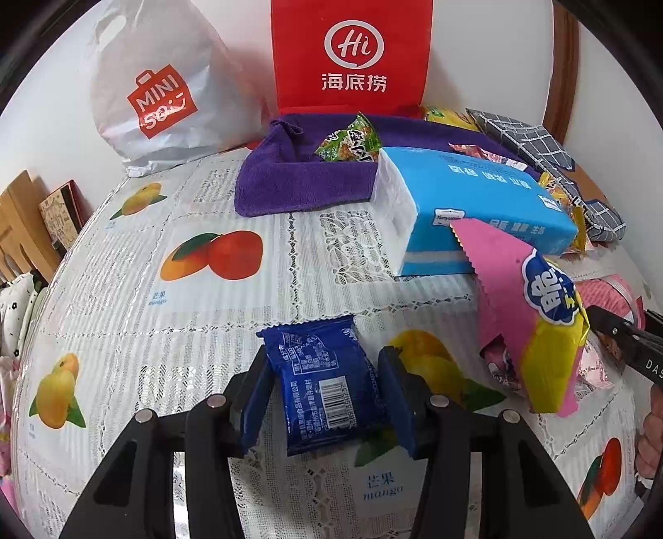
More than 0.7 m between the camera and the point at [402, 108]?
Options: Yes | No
No
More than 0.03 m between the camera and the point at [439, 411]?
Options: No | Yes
Yes
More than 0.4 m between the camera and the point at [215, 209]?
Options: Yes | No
No
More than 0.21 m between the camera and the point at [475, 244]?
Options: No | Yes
No
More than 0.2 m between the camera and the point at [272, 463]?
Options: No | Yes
No
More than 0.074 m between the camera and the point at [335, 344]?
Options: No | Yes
Yes
